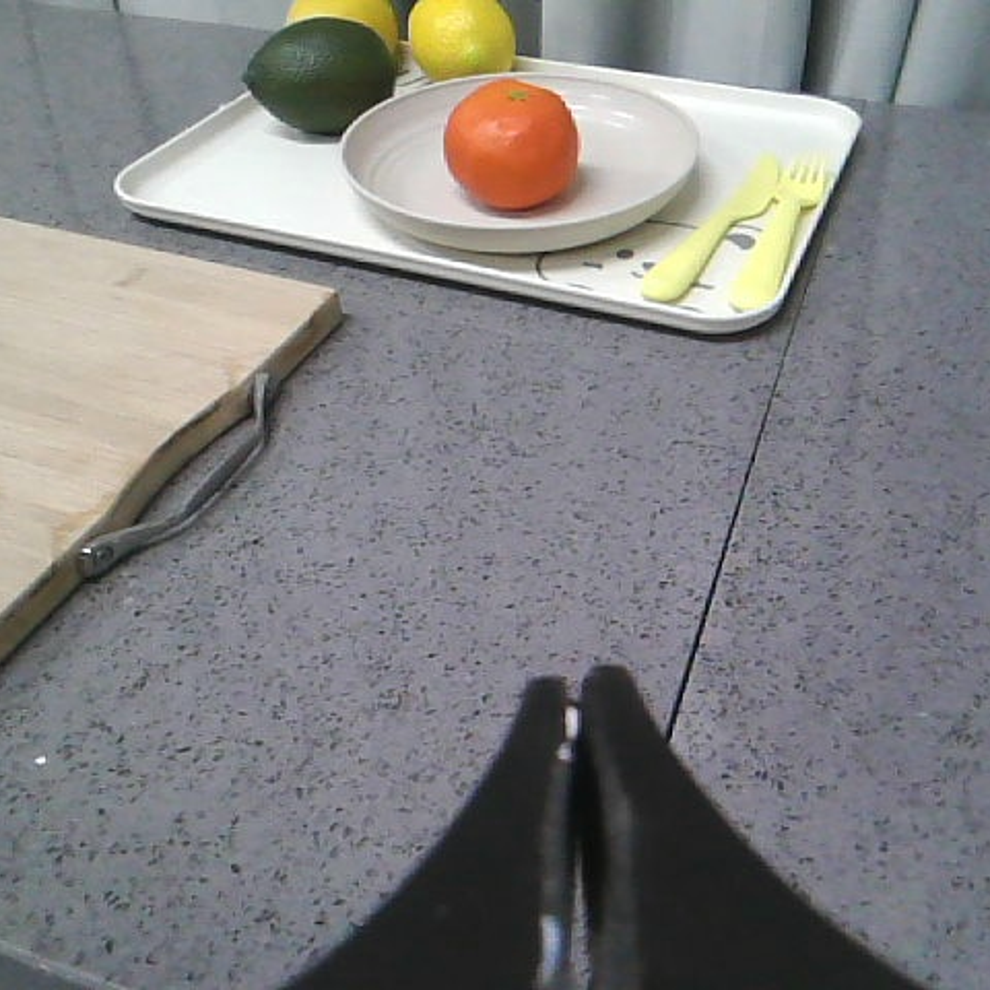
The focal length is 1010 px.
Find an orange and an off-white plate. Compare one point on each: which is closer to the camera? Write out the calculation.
Orange: at (510, 143), depth: about 51.7 cm
Off-white plate: at (632, 176), depth: about 59.0 cm
Comparison: 51.7 < 59.0
Answer: orange
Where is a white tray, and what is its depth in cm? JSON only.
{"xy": [227, 184], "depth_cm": 58.8}
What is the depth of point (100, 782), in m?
0.300
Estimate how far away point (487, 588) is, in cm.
35.5
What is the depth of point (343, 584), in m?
0.357
